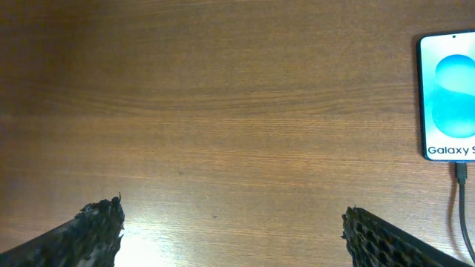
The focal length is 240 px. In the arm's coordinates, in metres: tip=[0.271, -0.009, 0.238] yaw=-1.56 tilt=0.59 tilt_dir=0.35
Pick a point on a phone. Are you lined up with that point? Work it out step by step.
Phone: at (446, 49)
Where the gripper would land: (274, 174)
Error right in the picture ≈ 0.215 m
Error up in the picture ≈ 0.162 m
Picture right, in the arm's axes = (cos(yaw), sin(yaw)) = (cos(-1.56), sin(-1.56)) = (0.011, -1.000)
Picture up, in the arm's axes = (-sin(yaw), cos(yaw)) = (1.000, 0.011)
Move = error right · picture right + error up · picture up = 0.215 · (0.011, -1.000) + 0.162 · (1.000, 0.011) = (0.164, -0.213) m
Goal = tip + move = (0.271, -0.009) + (0.164, -0.213) = (0.435, -0.222) m
Length of the move = √(0.164² + (-0.213)²) = 0.269 m
Lined up (within 0.02 m)? 0.269 ≥ 0.02, so no
